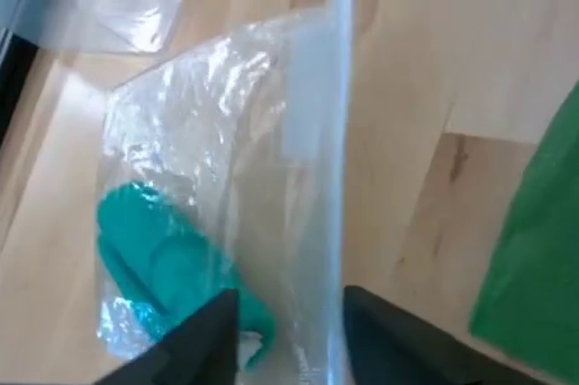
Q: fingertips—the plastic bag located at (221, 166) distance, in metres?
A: approx. 0.110 metres
